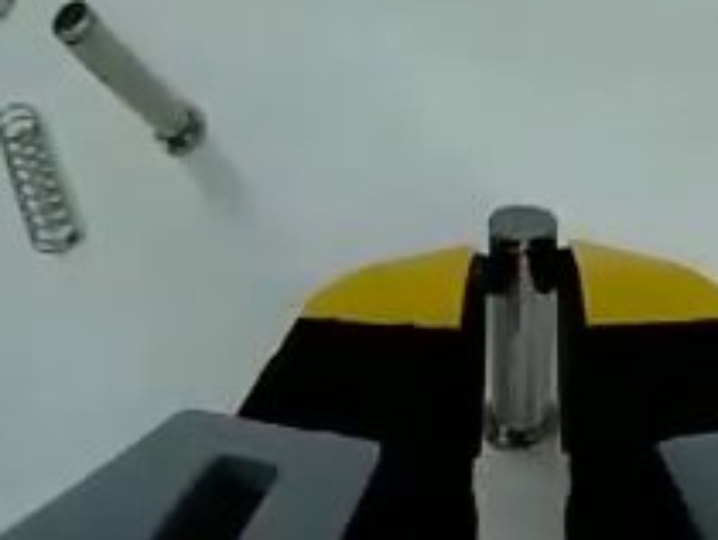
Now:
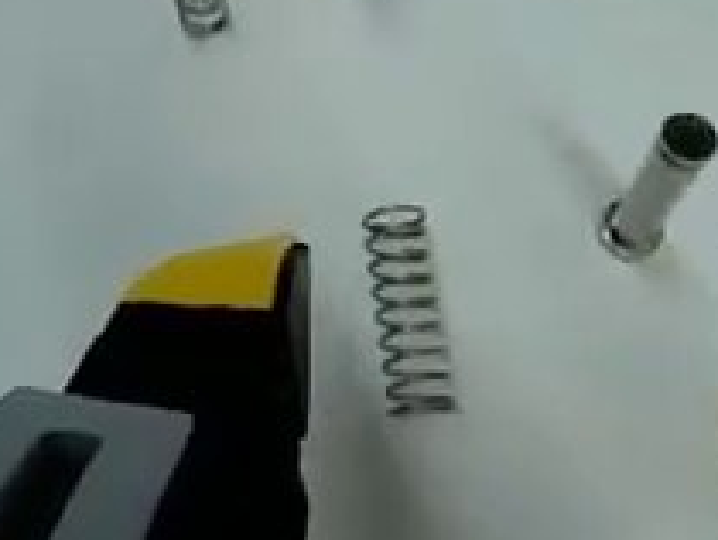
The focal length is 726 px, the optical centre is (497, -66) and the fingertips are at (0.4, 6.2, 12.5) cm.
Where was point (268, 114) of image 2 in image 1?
[123, 312]
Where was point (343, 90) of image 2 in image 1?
[191, 278]
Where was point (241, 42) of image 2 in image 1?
[92, 249]
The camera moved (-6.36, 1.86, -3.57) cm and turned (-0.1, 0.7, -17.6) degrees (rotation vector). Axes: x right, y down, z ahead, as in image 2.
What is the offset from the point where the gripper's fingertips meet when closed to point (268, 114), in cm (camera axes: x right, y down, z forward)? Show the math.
In image 1: (123, 312)
Lens distortion: too large to triangulate
Estimated depth ≈ 19.2 cm
Right of the camera ≈ -6.4 cm
Down from the camera ≈ 5.1 cm
Offset = (right, down, depth) - fingertips = (-6.4, 5.1, 19.2) - (0.4, 6.2, 12.5) = (-6.8, -1.1, 6.7) cm
Is that point where the fingertips would close? no
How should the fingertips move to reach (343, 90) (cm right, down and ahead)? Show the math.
In image 1: (191, 278)
Lens distortion: too large to triangulate
Estimated depth ≈ 19.9 cm
Right of the camera ≈ -4.4 cm
Down from the camera ≈ 4.4 cm
Offset = (right, down, depth) - fingertips = (-4.4, 4.4, 19.9) - (0.4, 6.2, 12.5) = (-4.8, -1.8, 7.4) cm
Is that point where the fingertips would close? no
